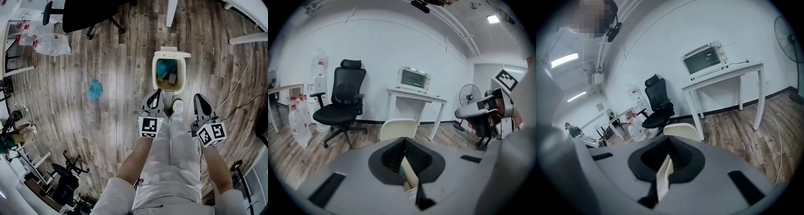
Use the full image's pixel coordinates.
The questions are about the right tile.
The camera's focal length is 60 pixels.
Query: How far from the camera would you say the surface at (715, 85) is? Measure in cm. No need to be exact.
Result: About 85cm
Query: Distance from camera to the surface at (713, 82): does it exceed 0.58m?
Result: Nope
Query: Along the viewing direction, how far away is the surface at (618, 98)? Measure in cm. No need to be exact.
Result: About 242cm
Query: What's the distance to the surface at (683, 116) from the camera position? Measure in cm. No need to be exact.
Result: About 137cm
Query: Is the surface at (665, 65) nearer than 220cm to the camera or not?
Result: Yep
